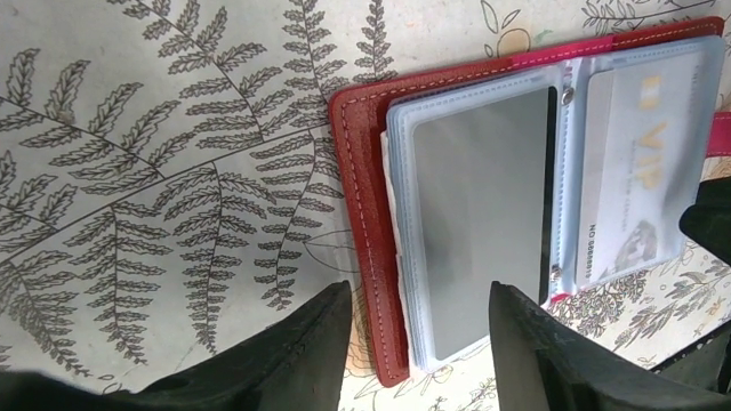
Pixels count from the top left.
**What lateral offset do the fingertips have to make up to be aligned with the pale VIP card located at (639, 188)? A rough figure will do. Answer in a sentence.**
I need to move sideways to line up with the pale VIP card located at (639, 188), and the move is 9 centimeters to the right.

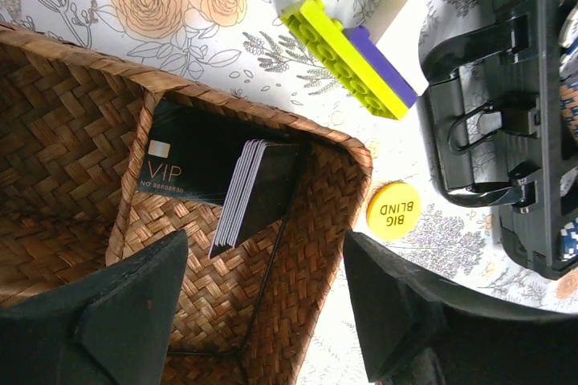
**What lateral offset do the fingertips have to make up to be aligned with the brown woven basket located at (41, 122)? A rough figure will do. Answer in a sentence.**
I need to move sideways to line up with the brown woven basket located at (41, 122), and the move is 12 centimeters to the left.

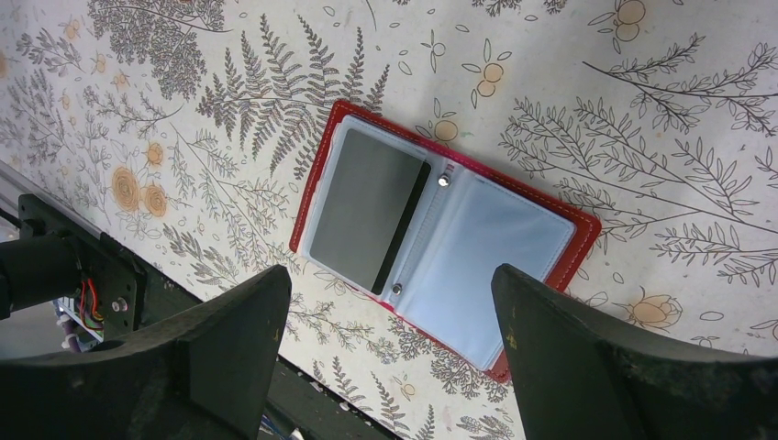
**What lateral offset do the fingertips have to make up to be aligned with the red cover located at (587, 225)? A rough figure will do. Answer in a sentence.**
I need to move sideways to line up with the red cover located at (587, 225), and the move is 9 centimeters to the right.

